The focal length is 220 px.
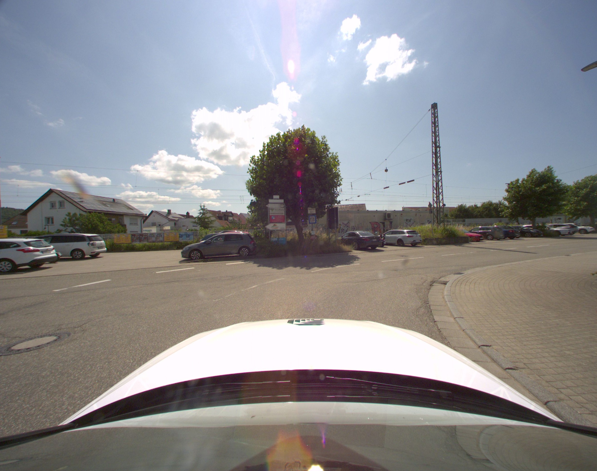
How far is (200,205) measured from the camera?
50504 mm

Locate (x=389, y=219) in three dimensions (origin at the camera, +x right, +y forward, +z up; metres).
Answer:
(9.79, 25.32, 1.64)

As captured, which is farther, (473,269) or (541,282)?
(473,269)

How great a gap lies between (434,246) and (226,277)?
16.5 metres

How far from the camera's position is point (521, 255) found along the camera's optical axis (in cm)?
1186

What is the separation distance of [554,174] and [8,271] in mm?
46544

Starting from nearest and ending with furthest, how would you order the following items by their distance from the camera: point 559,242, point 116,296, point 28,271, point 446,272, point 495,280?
point 116,296, point 495,280, point 446,272, point 28,271, point 559,242

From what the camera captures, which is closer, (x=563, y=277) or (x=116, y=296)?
(x=116, y=296)

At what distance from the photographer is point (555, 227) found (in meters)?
28.7

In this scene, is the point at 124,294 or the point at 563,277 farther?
the point at 563,277

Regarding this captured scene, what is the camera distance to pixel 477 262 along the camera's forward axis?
1030cm

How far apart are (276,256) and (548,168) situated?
3611 centimetres

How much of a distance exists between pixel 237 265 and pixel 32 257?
30.2 feet

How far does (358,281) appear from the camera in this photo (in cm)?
710

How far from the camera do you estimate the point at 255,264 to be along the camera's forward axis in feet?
35.9

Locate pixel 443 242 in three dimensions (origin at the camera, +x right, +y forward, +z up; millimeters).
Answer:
(12135, 19328, -667)

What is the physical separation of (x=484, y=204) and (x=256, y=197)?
237 ft

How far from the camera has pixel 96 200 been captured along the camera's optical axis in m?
43.6

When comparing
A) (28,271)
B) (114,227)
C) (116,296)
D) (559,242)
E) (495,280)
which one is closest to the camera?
(116,296)

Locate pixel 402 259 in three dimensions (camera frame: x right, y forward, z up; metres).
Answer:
(5.05, 11.36, -1.29)

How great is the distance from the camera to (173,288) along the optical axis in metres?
6.45

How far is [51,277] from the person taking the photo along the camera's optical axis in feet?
29.0

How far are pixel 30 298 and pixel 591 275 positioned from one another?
51.7 ft
